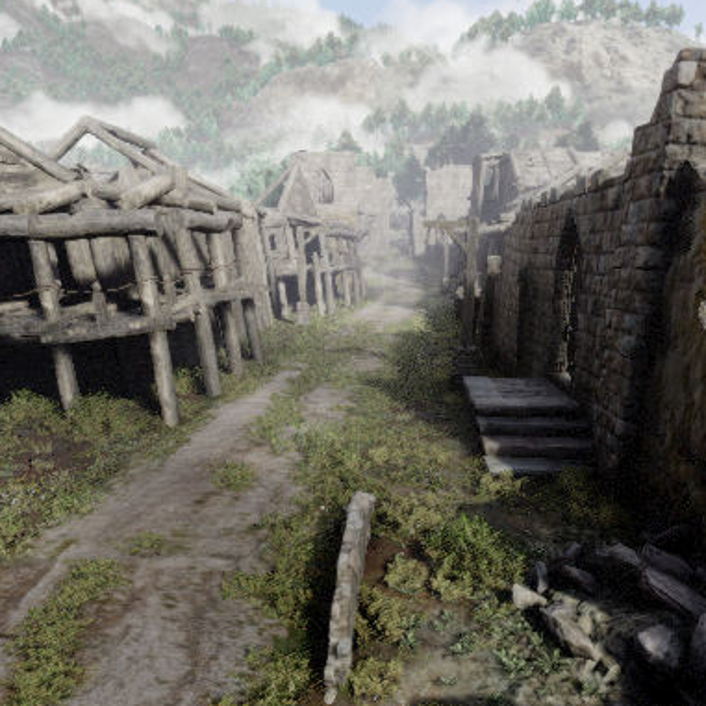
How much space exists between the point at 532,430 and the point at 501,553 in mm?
5166

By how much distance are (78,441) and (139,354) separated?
4.35m

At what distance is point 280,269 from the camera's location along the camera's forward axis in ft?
113

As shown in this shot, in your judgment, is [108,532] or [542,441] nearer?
[108,532]

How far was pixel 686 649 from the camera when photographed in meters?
5.85

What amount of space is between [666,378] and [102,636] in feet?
28.6

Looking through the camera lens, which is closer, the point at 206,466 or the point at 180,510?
the point at 180,510

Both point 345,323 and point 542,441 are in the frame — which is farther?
point 345,323

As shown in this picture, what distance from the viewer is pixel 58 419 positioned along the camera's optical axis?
46.1 ft

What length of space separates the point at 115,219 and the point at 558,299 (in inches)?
426

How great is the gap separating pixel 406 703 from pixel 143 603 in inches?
144

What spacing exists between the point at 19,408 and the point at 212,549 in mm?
9599

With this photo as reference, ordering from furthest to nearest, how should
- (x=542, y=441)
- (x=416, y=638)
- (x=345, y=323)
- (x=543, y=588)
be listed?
1. (x=345, y=323)
2. (x=542, y=441)
3. (x=543, y=588)
4. (x=416, y=638)

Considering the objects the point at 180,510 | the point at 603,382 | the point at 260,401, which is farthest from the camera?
the point at 260,401

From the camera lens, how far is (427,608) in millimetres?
7397

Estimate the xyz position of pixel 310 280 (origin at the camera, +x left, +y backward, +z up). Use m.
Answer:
(2.73, -40.80, 4.52)

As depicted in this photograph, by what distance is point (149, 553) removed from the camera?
8.56 metres

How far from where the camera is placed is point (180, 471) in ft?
37.2

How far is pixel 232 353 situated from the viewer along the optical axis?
1893cm

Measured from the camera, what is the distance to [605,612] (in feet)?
22.2

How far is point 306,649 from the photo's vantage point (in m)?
6.76

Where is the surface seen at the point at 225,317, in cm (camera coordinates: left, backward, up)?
(387, -1876, 95)

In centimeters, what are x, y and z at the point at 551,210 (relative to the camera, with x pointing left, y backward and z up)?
(-523, -1595, 362)
